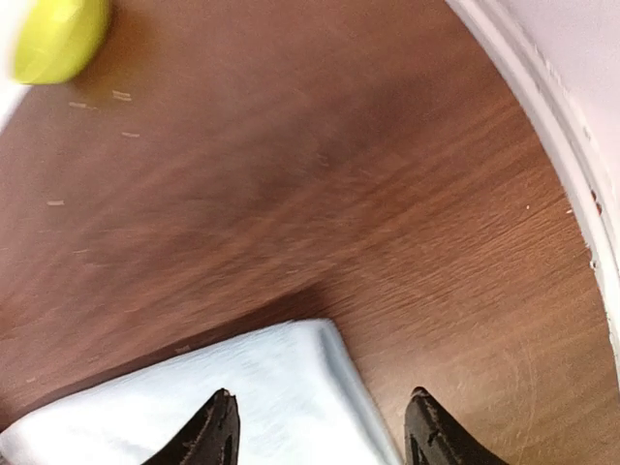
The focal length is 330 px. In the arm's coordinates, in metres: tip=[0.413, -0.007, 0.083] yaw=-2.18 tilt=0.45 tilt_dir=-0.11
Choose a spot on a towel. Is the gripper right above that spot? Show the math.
Towel: at (308, 412)
Going straight down, the gripper lands at: (353, 330)
Gap right in the image ≈ -0.026 m
Gap up in the image ≈ -0.055 m
Image right, in the arm's axes = (cos(yaw), sin(yaw)) = (cos(-2.18), sin(-2.18)) = (-0.572, -0.820)
Image up, in the arm's axes = (-sin(yaw), cos(yaw)) = (0.820, -0.572)
Move = gap right × image right + gap up × image up = -0.026 × (-0.572, -0.820) + (-0.055) × (0.820, -0.572) = (-0.030, 0.053) m
Target = tip + move = (0.413, -0.007) + (-0.030, 0.053) = (0.383, 0.046) m
Distance to move = √((-0.030)² + 0.053²) = 0.061 m
Lined up (within 0.02 m)? 0.061 ≥ 0.02, so no
